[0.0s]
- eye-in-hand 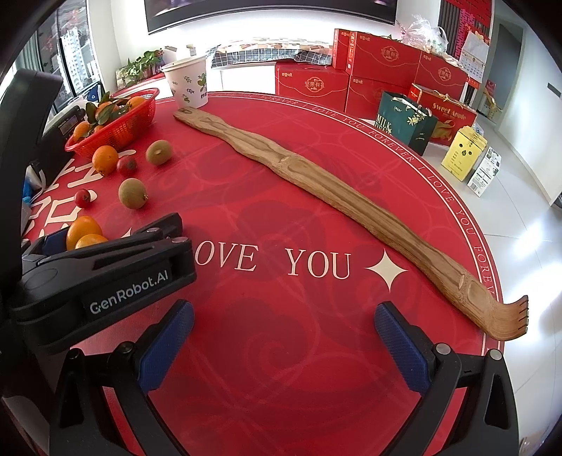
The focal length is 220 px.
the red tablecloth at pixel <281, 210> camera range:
15.2 centimeters
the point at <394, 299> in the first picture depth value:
11.5 centimeters
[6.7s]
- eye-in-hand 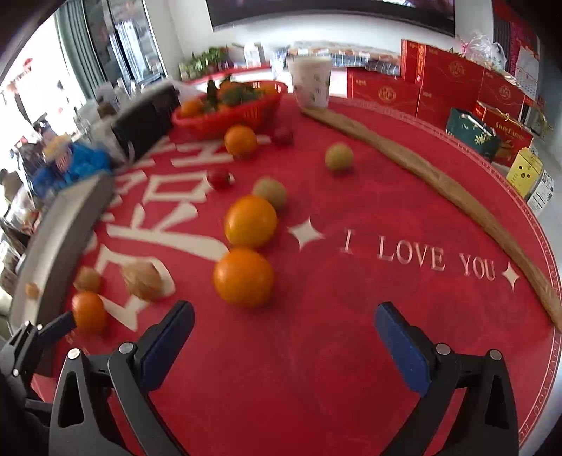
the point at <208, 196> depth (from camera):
20.0 centimeters
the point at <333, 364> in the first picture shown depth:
9.6 centimeters
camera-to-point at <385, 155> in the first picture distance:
19.7 centimeters
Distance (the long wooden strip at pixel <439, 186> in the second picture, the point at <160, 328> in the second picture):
23.5 centimeters
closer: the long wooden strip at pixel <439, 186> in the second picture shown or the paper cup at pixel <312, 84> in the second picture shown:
the long wooden strip
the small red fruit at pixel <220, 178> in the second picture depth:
19.2 centimeters
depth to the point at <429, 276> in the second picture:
12.5 centimeters
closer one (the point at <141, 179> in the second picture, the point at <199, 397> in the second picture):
the point at <199, 397> in the second picture
